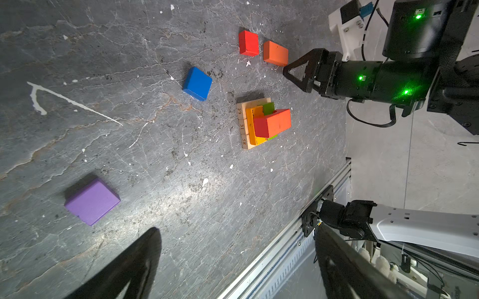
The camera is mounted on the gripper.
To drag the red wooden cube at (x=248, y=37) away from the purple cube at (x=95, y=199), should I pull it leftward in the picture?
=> no
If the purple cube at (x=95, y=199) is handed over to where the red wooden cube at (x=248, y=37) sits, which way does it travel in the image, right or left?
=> right
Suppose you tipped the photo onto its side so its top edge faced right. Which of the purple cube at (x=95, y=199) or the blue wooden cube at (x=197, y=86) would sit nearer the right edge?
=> the blue wooden cube
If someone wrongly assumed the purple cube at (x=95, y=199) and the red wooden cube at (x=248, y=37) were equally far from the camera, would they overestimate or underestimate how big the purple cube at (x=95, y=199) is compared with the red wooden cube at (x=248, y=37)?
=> overestimate
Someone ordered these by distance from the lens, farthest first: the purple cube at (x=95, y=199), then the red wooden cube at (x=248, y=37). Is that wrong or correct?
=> wrong
